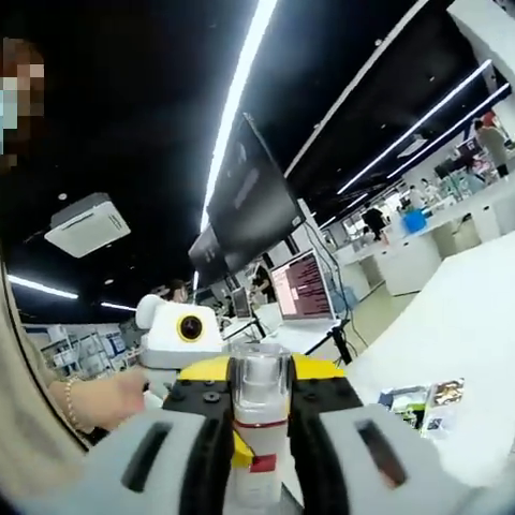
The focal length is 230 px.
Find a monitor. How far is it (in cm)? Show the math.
Pixel: (300, 289)
Edge pixels: (292, 259), (308, 317)
Span in the image = √((308 − 292)² + (317 − 259)²) = 60 px
True span ≈ 20.8 cm
Distance from the camera = focal length × true span / span in the image = 230 × 20.8 / 60 = 79.7 cm
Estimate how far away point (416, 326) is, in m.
0.552
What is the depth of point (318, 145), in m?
3.359
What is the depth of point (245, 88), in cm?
149.8
